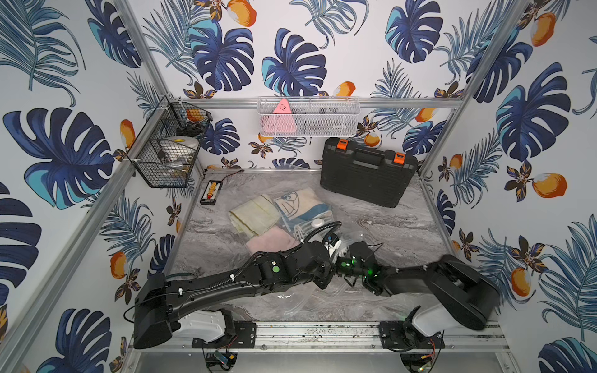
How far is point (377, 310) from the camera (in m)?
0.816
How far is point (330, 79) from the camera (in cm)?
89.5
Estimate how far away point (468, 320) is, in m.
0.451
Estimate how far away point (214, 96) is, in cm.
95.0
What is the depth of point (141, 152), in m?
0.745
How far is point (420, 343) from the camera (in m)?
0.679
